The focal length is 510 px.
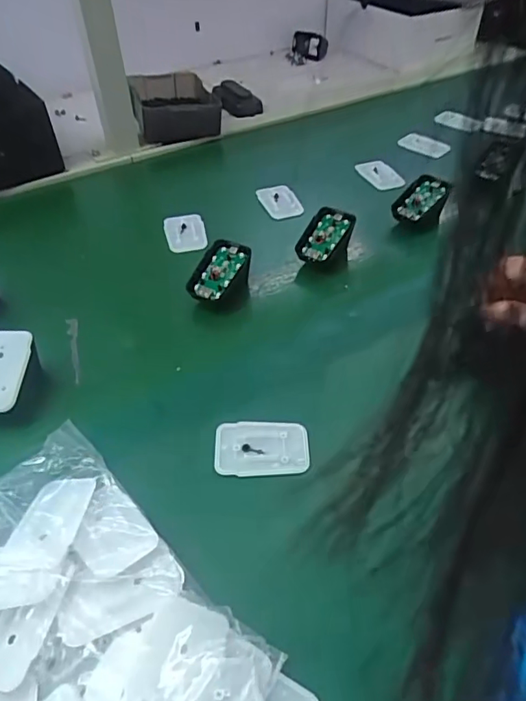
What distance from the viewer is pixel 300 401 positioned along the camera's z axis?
51.1 cm

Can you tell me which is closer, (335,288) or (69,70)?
(335,288)

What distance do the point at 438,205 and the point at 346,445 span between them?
0.310 m

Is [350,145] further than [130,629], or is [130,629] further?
[350,145]

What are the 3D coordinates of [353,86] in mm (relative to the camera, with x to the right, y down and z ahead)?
(155, -452, 868)

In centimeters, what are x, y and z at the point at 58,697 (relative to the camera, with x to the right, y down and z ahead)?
(-10.9, 18.6, 27.3)

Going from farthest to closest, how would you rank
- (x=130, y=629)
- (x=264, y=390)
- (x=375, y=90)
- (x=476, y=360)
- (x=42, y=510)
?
(x=375, y=90) → (x=264, y=390) → (x=476, y=360) → (x=42, y=510) → (x=130, y=629)

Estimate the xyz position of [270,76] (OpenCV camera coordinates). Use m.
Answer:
(0.013, -0.500, 0.925)

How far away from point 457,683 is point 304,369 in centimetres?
29.6

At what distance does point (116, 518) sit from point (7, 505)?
7.3cm

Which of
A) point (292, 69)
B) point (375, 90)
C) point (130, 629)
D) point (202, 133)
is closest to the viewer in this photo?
point (130, 629)

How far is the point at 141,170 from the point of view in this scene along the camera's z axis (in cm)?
69.1

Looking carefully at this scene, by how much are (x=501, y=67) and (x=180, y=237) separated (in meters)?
0.841

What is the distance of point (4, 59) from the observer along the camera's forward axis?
90.4cm

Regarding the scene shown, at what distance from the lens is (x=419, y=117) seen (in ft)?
3.143

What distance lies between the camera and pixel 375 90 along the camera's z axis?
0.877m

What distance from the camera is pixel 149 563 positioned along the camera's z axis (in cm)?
31.2

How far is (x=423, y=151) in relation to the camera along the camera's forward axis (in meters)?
0.738

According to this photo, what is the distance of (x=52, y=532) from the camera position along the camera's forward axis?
322 mm

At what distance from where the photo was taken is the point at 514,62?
3.366ft

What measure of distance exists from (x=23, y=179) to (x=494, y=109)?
910mm

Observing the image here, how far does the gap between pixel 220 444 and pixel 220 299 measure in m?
0.167

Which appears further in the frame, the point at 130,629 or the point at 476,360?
the point at 476,360
